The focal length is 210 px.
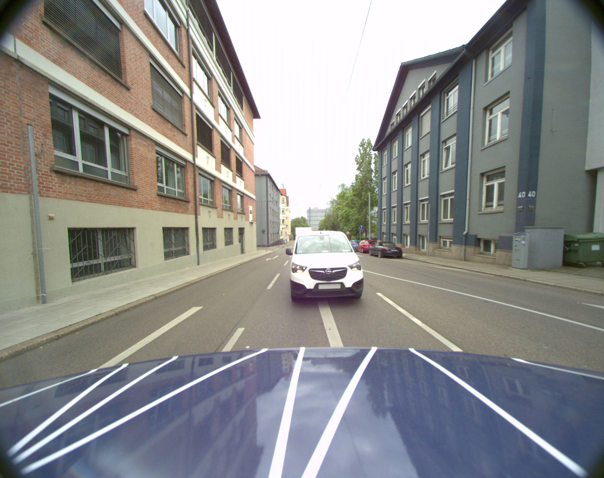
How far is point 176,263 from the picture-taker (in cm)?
1077

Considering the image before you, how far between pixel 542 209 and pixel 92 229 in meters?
18.0

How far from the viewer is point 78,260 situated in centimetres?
617

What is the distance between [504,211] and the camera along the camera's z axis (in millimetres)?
11115

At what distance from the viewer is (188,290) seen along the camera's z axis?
763 centimetres

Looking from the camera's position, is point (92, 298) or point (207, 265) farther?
point (207, 265)

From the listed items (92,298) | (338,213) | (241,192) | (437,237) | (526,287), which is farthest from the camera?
(338,213)

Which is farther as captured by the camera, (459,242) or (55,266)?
(459,242)

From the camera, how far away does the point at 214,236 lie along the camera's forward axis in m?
15.9

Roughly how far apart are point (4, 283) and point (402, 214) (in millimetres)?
24801

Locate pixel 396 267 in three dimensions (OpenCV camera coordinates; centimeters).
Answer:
(537, 150, 1216)

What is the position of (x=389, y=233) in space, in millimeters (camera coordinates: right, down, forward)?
(10406, -987, 25708)

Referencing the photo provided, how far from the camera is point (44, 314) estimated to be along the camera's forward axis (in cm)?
491

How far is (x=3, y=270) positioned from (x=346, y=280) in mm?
7412

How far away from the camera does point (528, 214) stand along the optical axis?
32.2ft

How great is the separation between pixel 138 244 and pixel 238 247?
12.6 m

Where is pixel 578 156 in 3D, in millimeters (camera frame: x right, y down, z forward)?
(12653, -3892, 9731)

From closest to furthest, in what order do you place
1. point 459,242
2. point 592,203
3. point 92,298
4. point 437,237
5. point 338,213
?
point 92,298 → point 592,203 → point 459,242 → point 437,237 → point 338,213

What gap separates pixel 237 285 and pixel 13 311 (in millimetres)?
5278

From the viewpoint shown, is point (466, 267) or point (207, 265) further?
point (207, 265)

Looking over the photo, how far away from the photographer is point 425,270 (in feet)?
37.0

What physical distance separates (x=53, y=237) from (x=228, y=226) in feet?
42.1

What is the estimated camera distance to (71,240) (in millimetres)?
6006
